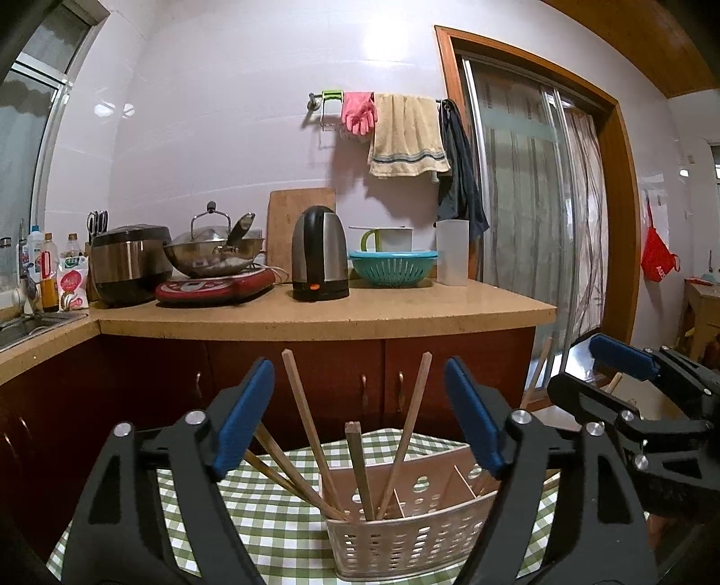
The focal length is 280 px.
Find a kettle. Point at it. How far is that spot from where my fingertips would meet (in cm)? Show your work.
Where the fingertips would meet: pixel (358, 362), depth ≈ 13.1 cm
Kettle: pixel (318, 234), depth ≈ 62.2 cm
Forward = object depth - fingertip depth = 62.2 - 13.1 = 49.1 cm
Right of the fingertips ≈ -9.3 cm
Down from the fingertips ≈ -16.2 cm
Total distance = √(forward² + right² + down²) = √(49.1² + (-9.3)² + (-16.2)²) = 52.5 cm
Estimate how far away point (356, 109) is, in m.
0.842
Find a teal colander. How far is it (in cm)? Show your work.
Location: (383, 269)
Edge pixels: (355, 269), (430, 269)
Apparent span = 430 - 355 = 75 px
Physical span ≈ 22.6 cm
Depth = focal length · physical span / apparent span = 280 · 22.6 / 75 = 84.4 cm
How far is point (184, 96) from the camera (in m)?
0.879
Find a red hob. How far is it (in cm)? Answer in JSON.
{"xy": [241, 287], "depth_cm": 63.2}
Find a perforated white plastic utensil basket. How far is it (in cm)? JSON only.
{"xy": [448, 508], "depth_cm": 14.5}
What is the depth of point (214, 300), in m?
0.598
